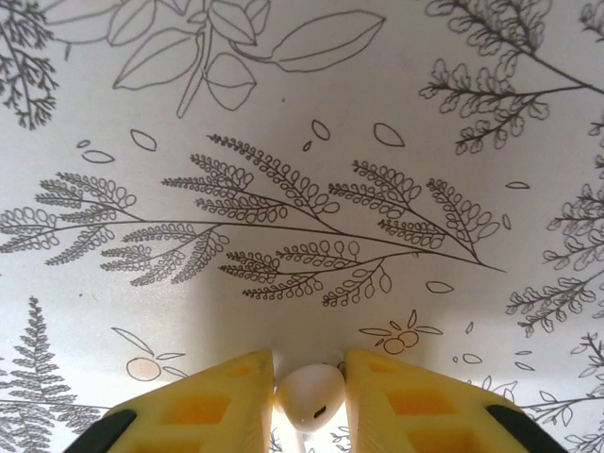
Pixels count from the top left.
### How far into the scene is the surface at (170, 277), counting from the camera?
Roughly 83 mm.

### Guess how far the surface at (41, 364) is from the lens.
Somewhere near 93 mm.

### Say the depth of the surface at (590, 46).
Depth: 66 mm.

